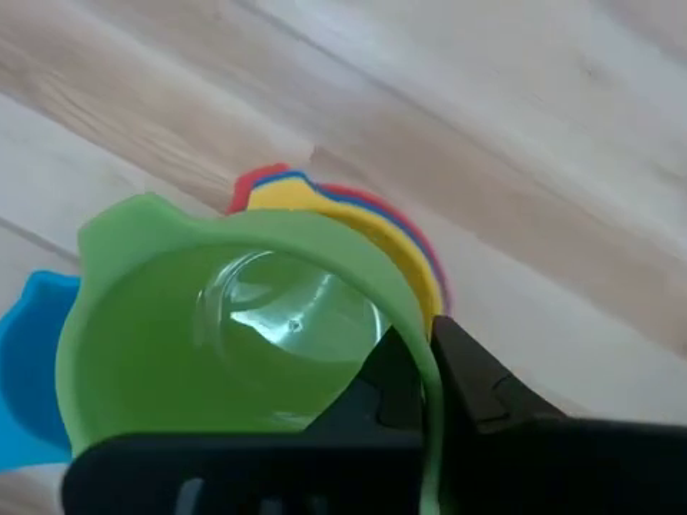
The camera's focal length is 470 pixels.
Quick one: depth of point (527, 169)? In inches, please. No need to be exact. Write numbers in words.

Eight inches.

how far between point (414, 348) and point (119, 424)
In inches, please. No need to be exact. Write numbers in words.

Three inches.

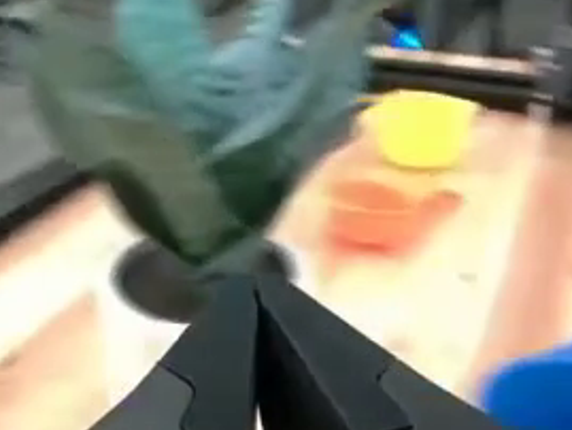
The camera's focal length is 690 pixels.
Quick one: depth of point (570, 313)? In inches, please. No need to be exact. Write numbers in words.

Seventeen inches.

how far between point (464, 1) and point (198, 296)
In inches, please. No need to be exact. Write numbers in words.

Ninety-seven inches.

